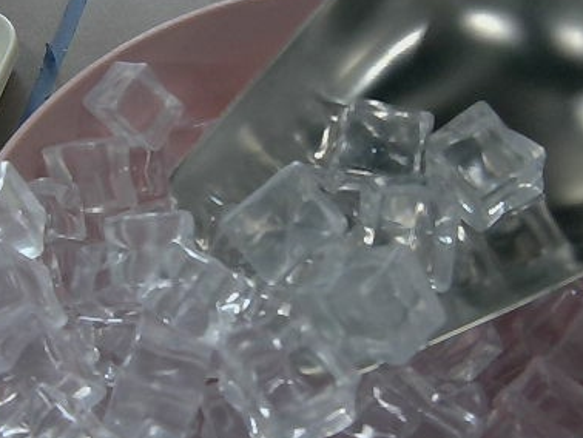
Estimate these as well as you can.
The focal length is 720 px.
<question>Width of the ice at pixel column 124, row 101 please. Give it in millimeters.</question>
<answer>Roughly 28 millimeters</answer>
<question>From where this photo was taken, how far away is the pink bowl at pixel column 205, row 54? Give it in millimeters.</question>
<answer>Roughly 259 millimeters</answer>
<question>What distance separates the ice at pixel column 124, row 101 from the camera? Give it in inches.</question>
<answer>Roughly 9.4 inches</answer>
